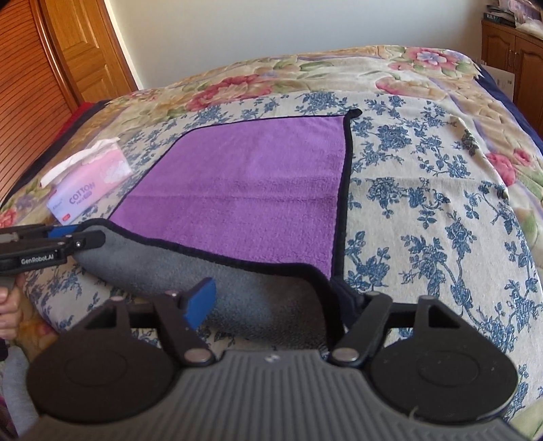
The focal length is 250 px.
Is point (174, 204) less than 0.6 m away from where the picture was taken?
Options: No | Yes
Yes
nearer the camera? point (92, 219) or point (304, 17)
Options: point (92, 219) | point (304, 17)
point (92, 219)
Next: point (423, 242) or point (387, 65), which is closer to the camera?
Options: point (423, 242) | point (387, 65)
point (423, 242)
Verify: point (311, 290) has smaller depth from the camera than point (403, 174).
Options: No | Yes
Yes
